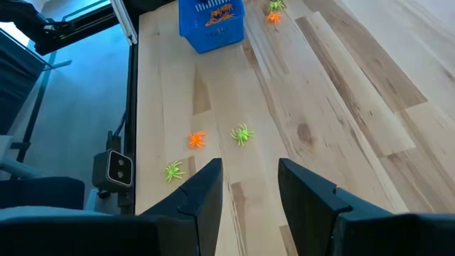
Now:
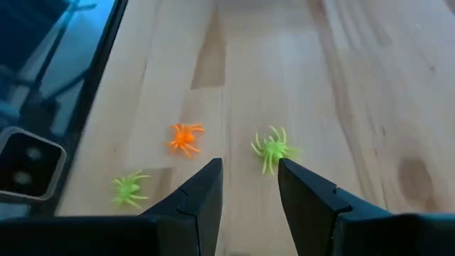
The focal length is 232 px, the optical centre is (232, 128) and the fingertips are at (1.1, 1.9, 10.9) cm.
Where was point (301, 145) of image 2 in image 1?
[254, 129]
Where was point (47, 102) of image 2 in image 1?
[115, 137]
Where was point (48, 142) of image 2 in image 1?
[125, 157]
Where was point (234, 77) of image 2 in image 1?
[215, 104]
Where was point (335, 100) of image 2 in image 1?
[267, 105]
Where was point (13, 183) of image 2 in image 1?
[118, 177]
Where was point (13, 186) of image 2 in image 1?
[118, 178]
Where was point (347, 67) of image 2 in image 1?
[271, 87]
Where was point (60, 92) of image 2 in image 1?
[119, 130]
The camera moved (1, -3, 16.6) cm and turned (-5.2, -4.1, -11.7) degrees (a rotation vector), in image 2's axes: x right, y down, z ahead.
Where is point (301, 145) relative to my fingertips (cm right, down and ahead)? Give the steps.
Same point in image 1: (254, 129)
Lens distortion: small
Without the rotation = (254, 129) rotated by (5.2, 4.1, 11.7) degrees = (272, 114)
Shift in y = 114 - 145 = -31 px
Pixels from centre = 114 - 128 = -14 px
Depth = (focal length * move down - pixels from centre * move ahead) / shift = (232 * (-3) - (-14) * 16.6) / (-31) = (-696 - (-232.4)) / (-31) = -463.6 / (-31) = 15.0 cm
Right of the camera = (x - centre x) * depth / focal length = (301 - 232) * 15.0 / 232 = 4.5 cm
Down from the camera = (y - centre y) * depth / focal length = (145 - 128) * 15.0 / 232 = 1.1 cm
Offset = (right, down, depth) - fingertips = (4.5, 1.1, 15.0) - (1.1, 1.9, 10.9) = (3.4, -0.8, 4.1) cm
Between the fingers? no
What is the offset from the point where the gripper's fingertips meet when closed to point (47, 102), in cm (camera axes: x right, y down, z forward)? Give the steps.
Same point in image 1: (115, 137)
Lens distortion: small
Without the rotation = (115, 137) rotated by (5.2, 4.1, 11.7) degrees = (137, 94)
Shift in x = 137 - 47 = 90 px
Pixels from centre = 137 - 232 = -95 px
Depth = (focal length * move right - pixels from centre * move ahead) / shift = (232 * 1 - (-95) * 16.6) / 90 = (232 - (-1577)) / 90 = 1809 / 90 = 20.1 cm
Right of the camera ~ -16.2 cm
Down from the camera ~ -2.3 cm
Offset = (right, down, depth) - fingertips = (-16.2, -2.3, 20.1) - (1.1, 1.9, 10.9) = (-17.3, -4.2, 9.2) cm
Between the fingers? no
